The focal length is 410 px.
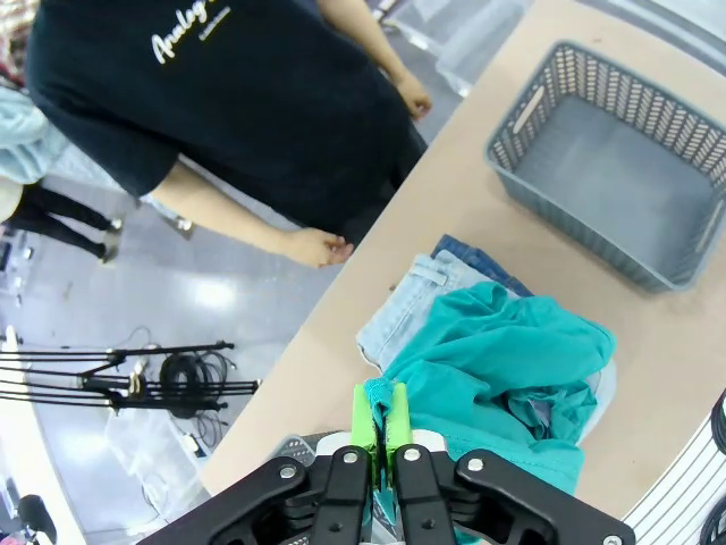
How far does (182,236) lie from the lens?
216.2 centimetres

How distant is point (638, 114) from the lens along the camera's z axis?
0.460 m

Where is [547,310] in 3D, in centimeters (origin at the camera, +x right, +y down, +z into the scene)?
(18.7, 3.7, 38.8)

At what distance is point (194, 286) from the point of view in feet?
6.709

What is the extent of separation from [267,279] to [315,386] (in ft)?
3.999

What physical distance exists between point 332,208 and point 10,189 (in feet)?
7.206

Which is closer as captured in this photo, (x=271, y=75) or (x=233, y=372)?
(x=271, y=75)

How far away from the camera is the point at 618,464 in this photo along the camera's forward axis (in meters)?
0.445

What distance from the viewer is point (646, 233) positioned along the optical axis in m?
0.476

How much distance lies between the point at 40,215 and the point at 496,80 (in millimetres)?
2638

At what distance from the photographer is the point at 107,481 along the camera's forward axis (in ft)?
7.367

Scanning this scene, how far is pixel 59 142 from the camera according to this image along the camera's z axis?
126.2 cm

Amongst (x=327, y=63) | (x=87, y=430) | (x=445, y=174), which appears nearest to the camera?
(x=327, y=63)

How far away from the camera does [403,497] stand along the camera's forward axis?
3.27 inches

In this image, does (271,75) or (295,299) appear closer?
(271,75)

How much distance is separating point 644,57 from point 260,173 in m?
0.660

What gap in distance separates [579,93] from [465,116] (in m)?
0.190

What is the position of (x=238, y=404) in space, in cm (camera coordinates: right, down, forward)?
(-56.4, 59.8, 177.9)

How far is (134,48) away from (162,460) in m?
2.127

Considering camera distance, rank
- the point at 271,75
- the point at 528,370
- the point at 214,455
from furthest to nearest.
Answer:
the point at 214,455
the point at 271,75
the point at 528,370

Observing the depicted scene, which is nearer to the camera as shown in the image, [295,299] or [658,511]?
[658,511]

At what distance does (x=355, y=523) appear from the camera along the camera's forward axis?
0.076m

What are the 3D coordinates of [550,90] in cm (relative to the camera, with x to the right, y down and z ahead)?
(27.1, -26.3, 51.1)
